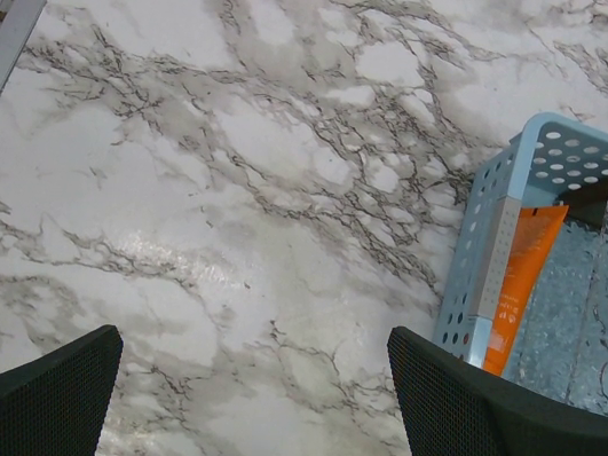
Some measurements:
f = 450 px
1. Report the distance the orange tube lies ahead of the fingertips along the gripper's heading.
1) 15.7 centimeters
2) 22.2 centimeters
1)
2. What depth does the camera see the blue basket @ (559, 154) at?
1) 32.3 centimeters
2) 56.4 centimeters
1)
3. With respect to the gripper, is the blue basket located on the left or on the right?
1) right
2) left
1)
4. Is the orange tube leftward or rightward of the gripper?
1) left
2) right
2)
